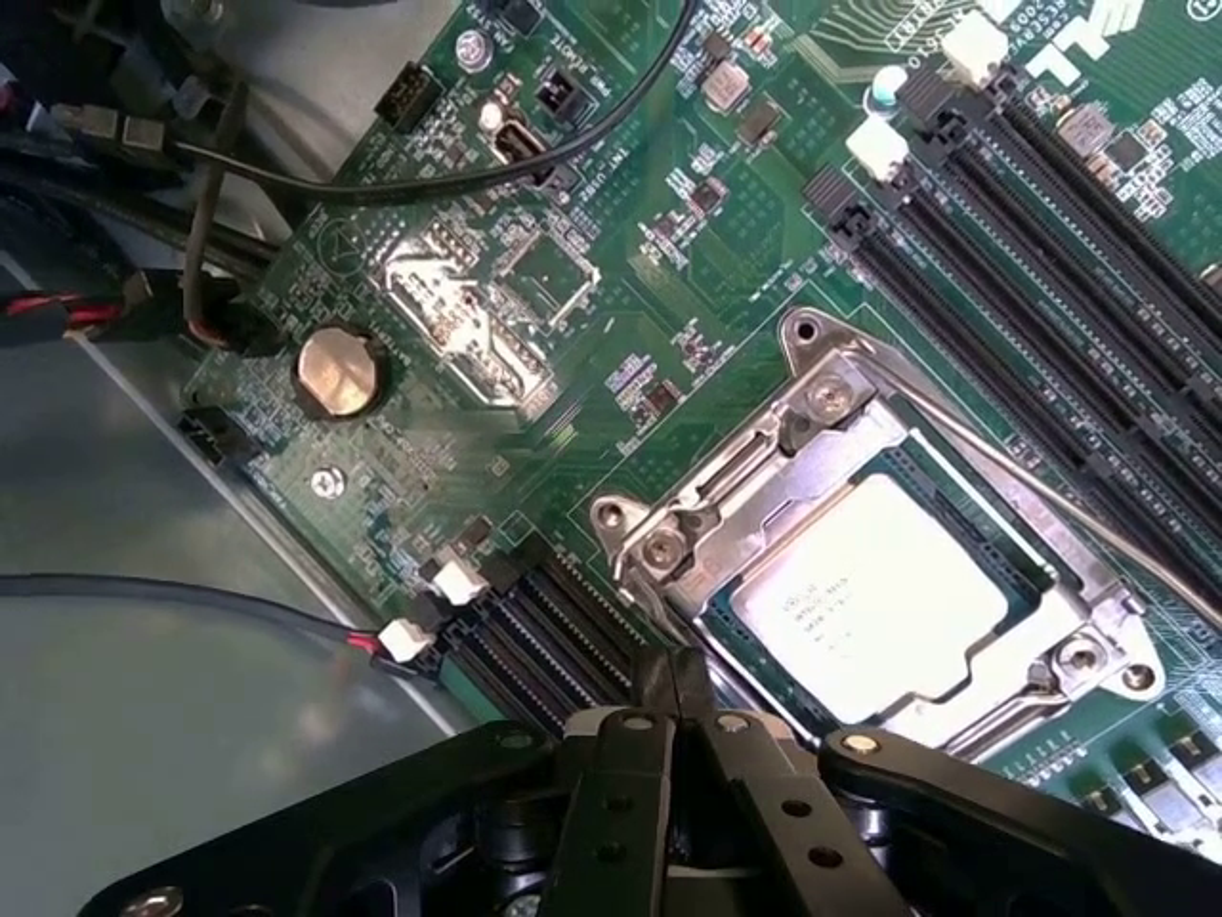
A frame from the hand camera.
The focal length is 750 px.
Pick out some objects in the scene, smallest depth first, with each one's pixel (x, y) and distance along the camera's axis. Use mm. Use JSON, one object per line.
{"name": "black cable", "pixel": [42, 585], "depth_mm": 130}
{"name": "black memory slot", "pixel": [1194, 314], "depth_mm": 131}
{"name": "black memory slot", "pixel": [1114, 325], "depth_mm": 134}
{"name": "black memory slot", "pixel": [993, 291], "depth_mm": 138}
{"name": "black memory slot", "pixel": [1093, 480], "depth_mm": 139}
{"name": "black cable", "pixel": [231, 119], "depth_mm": 154}
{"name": "green motherboard", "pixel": [592, 327], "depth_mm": 159}
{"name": "black cable", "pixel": [170, 214], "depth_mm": 183}
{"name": "black cable", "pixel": [241, 256], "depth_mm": 183}

